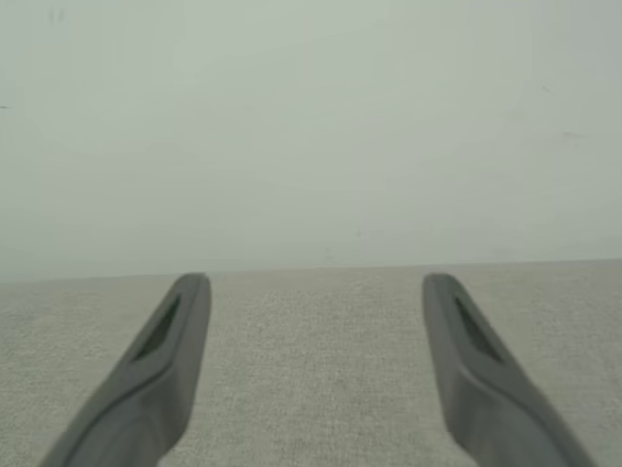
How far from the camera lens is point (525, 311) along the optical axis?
14.79 inches

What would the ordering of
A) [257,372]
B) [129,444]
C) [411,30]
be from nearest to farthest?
[129,444] → [257,372] → [411,30]

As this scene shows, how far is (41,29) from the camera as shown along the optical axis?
60.9 centimetres

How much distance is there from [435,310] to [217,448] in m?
0.222

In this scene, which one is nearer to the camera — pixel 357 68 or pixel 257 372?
pixel 257 372

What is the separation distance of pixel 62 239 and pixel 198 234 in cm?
19.4

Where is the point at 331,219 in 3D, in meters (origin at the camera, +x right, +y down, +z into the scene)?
(0.025, -0.017, 0.639)

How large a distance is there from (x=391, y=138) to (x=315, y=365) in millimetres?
328

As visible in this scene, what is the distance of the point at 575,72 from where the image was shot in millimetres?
537

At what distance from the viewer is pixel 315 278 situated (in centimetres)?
46.7

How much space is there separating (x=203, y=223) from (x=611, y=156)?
1.534ft

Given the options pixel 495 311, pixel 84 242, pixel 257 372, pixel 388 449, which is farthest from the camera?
pixel 84 242

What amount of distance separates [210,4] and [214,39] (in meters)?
0.034

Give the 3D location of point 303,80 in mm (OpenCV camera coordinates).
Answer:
(-8, -165, 584)

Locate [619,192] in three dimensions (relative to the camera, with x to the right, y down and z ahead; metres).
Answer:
(0.332, -0.045, 0.573)

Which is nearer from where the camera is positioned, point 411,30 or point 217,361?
point 217,361

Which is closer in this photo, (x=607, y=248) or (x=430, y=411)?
(x=430, y=411)

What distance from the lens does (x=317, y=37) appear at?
56.5 cm

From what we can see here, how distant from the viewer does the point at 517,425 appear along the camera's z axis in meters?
0.071

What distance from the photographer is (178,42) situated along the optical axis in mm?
590

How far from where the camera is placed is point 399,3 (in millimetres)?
541

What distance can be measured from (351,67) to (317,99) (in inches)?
1.94

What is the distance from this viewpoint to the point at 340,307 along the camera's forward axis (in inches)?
15.91
